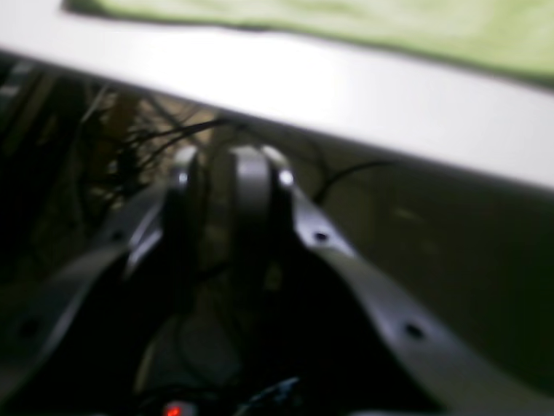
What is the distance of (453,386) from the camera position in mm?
57

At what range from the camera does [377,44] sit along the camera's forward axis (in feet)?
0.838

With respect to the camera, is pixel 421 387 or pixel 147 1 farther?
pixel 147 1

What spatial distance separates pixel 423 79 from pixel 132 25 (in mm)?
175

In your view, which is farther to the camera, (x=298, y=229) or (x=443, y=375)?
(x=298, y=229)

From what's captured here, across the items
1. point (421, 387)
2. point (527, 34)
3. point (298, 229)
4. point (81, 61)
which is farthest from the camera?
point (527, 34)

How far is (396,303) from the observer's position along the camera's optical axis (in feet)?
0.237

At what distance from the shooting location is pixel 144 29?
0.705ft

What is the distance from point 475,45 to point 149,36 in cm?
20.8

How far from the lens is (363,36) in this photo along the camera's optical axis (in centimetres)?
25.3

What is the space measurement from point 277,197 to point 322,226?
0.052 ft

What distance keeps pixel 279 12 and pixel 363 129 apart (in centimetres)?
9.3

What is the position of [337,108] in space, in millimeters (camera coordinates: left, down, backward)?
(-32, -55, -224)

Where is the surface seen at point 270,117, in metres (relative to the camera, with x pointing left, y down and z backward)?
(0.004, -0.048, -0.211)

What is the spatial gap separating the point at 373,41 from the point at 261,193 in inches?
7.59

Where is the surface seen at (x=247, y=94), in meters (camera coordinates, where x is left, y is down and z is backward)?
(0.017, -0.061, -0.212)

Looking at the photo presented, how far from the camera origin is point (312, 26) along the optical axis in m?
0.245

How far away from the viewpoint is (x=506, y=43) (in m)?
0.285

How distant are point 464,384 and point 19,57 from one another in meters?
0.231

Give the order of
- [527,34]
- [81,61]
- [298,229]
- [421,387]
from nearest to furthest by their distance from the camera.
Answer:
1. [421,387]
2. [298,229]
3. [81,61]
4. [527,34]

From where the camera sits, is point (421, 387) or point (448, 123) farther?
point (448, 123)

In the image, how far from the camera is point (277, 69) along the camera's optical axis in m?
0.226

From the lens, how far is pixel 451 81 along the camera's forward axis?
10.15 inches
